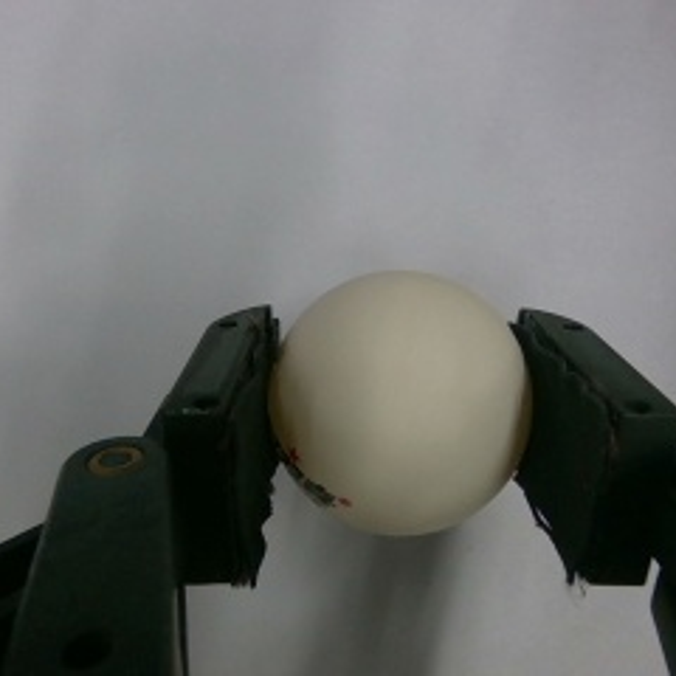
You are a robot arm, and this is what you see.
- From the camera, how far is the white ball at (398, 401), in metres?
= 0.068
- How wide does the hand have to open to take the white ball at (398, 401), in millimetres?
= 33
